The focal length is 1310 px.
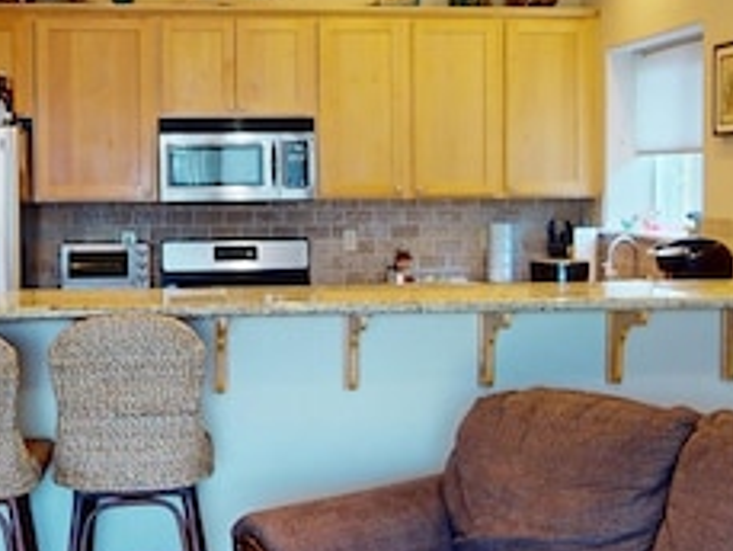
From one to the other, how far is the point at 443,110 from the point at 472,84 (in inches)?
7.7

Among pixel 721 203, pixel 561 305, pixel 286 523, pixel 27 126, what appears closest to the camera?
pixel 286 523

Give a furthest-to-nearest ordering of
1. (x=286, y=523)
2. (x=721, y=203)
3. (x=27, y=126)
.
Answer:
1. (x=27, y=126)
2. (x=721, y=203)
3. (x=286, y=523)

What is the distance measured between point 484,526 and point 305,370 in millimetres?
978

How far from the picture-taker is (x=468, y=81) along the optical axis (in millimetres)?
6590

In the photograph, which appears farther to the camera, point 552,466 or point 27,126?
point 27,126

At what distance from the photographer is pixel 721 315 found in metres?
4.14

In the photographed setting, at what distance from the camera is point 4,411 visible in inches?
132

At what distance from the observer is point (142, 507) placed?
3.89 metres

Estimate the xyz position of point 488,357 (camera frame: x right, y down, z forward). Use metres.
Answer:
(0.37, 0.25, 4.01)

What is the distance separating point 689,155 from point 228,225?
2313 mm

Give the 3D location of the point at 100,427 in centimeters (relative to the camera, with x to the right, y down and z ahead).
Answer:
(-68, 39, 335)

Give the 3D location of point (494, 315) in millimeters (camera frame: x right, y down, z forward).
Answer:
(382, 119, 3971)

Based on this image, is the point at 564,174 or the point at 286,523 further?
the point at 564,174

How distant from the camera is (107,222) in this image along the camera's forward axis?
659cm

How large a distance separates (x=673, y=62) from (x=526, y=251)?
56.6 inches

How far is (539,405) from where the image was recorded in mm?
3297

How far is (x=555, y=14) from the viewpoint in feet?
21.6

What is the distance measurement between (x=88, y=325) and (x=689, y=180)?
133 inches

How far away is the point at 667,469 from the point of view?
2.99 metres

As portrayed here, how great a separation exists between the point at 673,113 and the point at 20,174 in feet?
9.82

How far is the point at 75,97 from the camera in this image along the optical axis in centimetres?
626

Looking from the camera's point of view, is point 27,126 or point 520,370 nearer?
point 520,370
